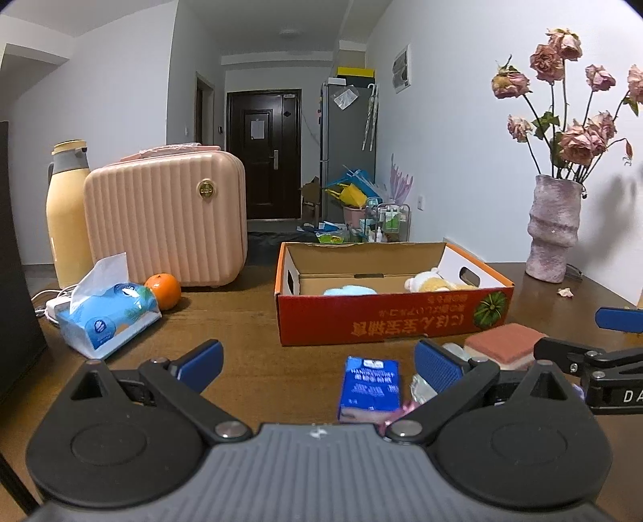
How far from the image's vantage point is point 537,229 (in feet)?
1.779

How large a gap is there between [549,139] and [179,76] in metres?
3.049

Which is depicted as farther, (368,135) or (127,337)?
(368,135)

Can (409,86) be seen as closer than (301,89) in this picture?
Yes

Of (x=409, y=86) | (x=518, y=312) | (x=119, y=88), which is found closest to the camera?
(x=518, y=312)

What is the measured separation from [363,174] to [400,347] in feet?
8.062

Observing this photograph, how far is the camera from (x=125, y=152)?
2.215 meters

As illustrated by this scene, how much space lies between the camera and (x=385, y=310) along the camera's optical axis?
34.7cm

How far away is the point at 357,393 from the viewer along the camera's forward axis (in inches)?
9.73

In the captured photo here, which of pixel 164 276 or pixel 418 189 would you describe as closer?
pixel 164 276

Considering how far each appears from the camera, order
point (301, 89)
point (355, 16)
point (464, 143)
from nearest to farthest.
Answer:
point (464, 143)
point (355, 16)
point (301, 89)

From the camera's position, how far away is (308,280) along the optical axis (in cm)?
55.2

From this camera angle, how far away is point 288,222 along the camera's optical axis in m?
4.643

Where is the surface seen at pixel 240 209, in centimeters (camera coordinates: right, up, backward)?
(-13.9, 10.3, -51.0)

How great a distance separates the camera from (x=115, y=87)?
6.438ft

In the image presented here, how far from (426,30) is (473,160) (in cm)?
104.5

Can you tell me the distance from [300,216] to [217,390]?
15.435ft

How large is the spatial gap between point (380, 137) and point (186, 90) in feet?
6.805

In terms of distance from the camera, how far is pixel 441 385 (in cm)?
10.9

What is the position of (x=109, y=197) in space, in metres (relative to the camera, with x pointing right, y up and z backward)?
(-0.361, 0.121, -0.414)

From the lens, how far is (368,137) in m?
2.823

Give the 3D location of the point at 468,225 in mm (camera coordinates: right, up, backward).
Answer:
(708, 202, -1305)

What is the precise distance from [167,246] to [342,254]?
0.312m
